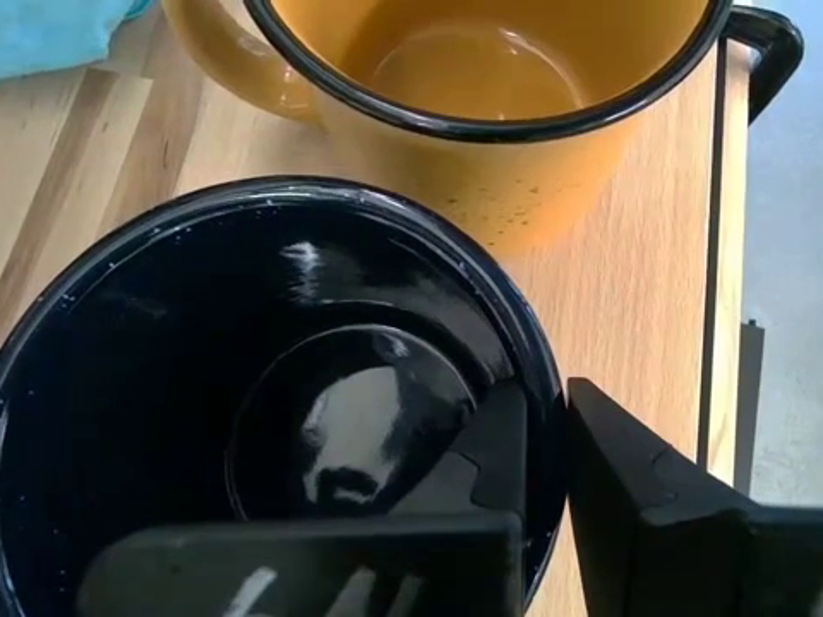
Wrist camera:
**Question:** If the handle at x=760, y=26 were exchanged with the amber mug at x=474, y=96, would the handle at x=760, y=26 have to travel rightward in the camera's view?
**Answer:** No

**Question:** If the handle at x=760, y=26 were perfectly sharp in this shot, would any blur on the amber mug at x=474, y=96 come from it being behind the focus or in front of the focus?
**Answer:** In front of the focus

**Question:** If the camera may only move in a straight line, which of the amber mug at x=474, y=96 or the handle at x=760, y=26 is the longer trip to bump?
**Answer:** The handle

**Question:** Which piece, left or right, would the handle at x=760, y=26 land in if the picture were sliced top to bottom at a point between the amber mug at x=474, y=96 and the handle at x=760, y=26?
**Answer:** Right

